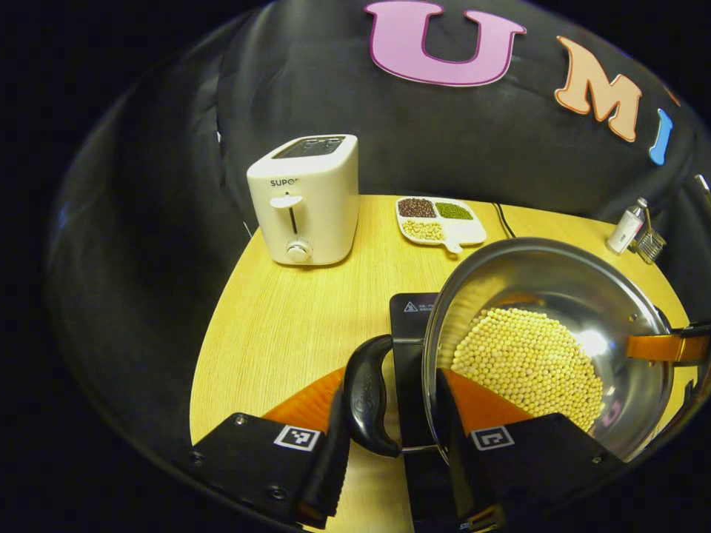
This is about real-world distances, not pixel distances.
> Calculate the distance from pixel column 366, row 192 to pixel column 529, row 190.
roughly 38.5 cm
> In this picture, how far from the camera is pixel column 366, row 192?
Roughly 48.1 cm.
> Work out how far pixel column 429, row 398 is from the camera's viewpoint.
About 9.9 cm.
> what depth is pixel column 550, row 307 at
It's roughly 18.6 cm from the lens.
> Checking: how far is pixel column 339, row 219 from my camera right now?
Looks like 27.8 cm.
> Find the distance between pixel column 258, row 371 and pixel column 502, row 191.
58.3 cm or so.
